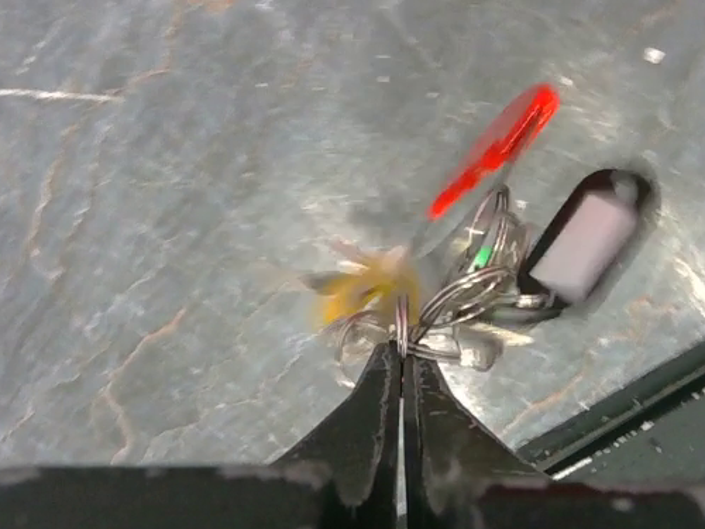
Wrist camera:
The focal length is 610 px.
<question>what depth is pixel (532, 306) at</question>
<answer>33.1 cm</answer>
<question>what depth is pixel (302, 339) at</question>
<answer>35.5 cm</answer>
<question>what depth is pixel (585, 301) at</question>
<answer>32.9 cm</answer>
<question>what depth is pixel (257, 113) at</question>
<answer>32.7 cm</answer>
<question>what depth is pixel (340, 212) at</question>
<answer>33.4 cm</answer>
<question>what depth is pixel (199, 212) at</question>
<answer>34.4 cm</answer>
